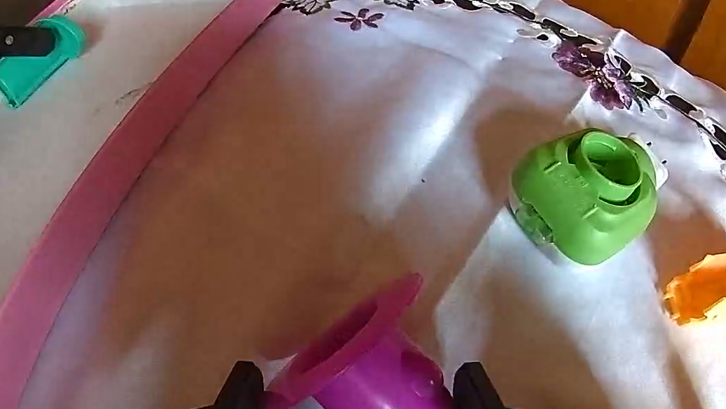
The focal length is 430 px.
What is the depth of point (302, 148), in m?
0.18
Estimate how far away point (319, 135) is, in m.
0.18
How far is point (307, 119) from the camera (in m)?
0.19
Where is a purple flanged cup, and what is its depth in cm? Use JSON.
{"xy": [387, 405], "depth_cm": 10.4}
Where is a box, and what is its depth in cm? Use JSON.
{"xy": [108, 187], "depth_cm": 14.7}
